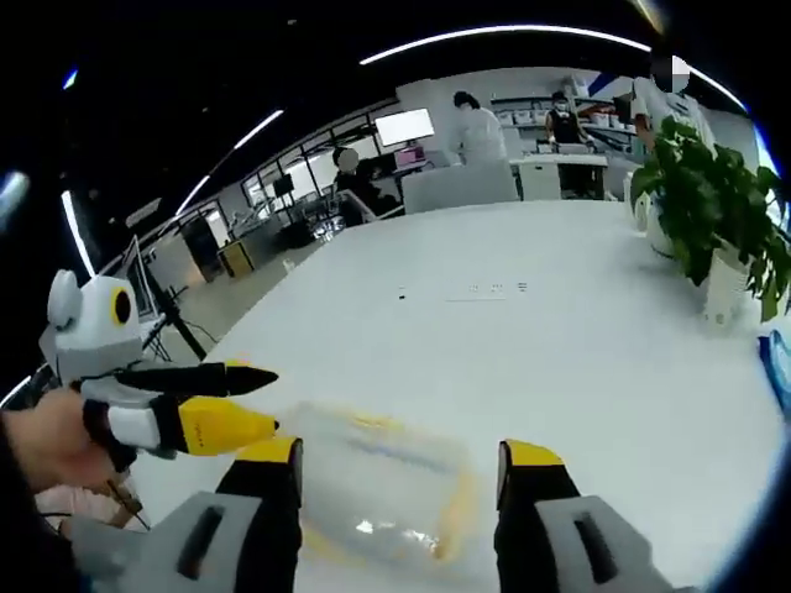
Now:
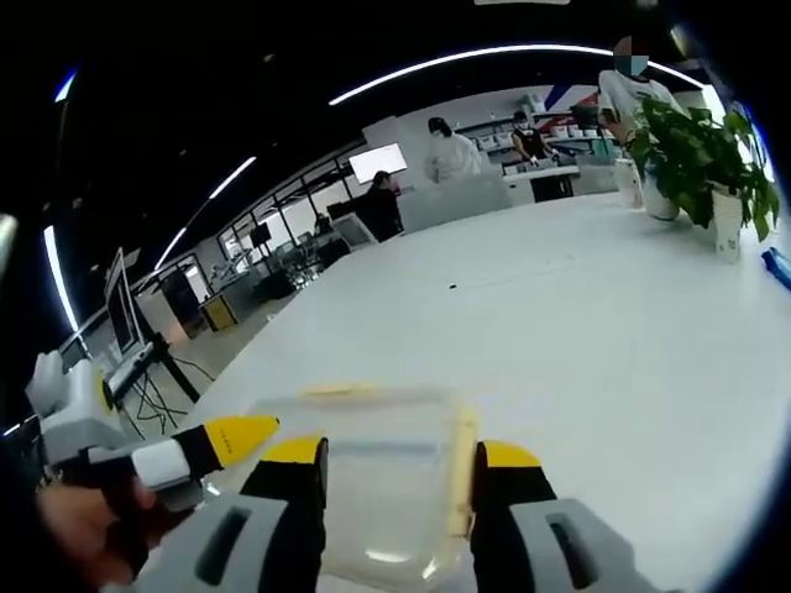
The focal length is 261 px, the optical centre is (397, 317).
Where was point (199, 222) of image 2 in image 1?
[222, 171]
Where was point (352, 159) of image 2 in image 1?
[378, 122]
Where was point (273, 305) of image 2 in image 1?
[291, 255]
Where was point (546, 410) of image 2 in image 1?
[403, 440]
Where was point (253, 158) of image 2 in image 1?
[281, 111]
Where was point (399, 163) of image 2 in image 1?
[427, 129]
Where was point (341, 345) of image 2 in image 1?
[307, 335]
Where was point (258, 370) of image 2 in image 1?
[248, 343]
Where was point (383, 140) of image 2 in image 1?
[415, 102]
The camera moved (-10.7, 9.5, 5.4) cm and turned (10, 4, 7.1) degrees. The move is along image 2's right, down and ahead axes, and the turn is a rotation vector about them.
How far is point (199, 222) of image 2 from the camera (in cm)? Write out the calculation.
Same point in image 1: (222, 171)
Lens distortion: too large to triangulate
Estimated depth ≈ 455.8 cm
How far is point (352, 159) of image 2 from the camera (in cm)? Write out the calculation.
Same point in image 1: (378, 122)
Lens distortion: too large to triangulate
Estimated depth ≈ 245.7 cm
